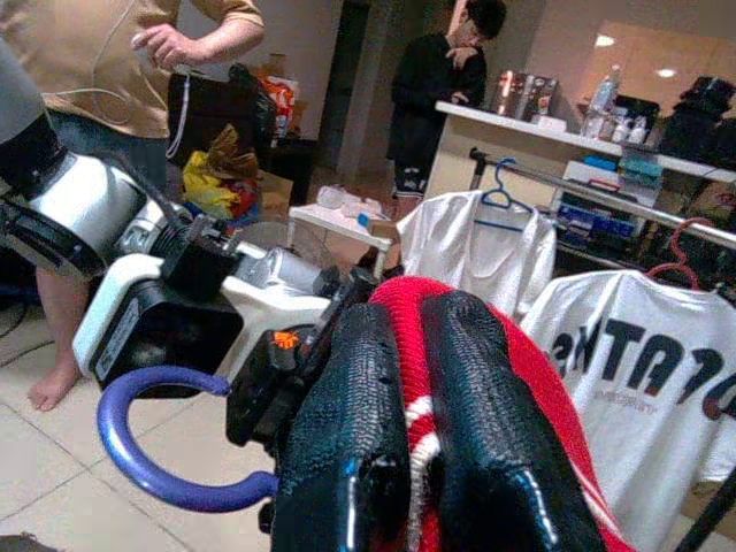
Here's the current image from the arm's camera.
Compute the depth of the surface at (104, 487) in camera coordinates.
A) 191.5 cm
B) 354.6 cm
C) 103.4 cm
C
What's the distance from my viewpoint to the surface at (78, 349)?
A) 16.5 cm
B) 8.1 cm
A
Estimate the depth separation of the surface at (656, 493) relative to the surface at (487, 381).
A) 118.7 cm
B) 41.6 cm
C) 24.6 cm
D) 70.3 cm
D
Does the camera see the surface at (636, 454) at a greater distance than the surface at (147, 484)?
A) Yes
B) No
A
